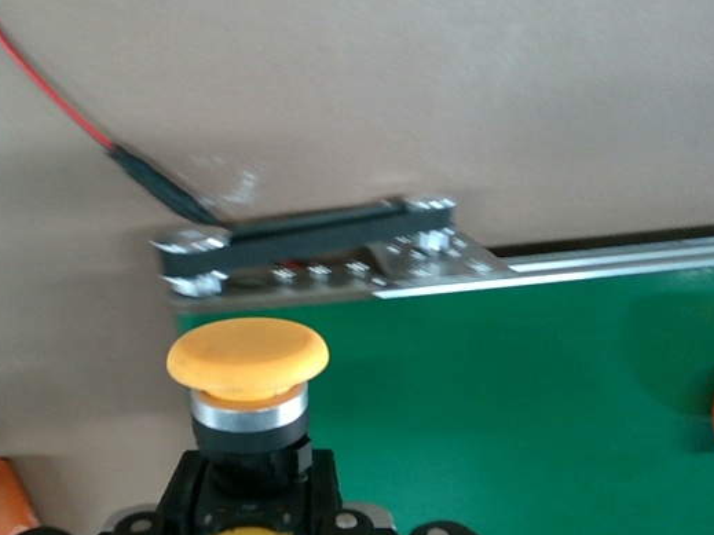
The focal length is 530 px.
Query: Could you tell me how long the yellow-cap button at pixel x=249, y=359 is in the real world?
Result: roughly 39 mm
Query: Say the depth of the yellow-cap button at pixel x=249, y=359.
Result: roughly 126 mm
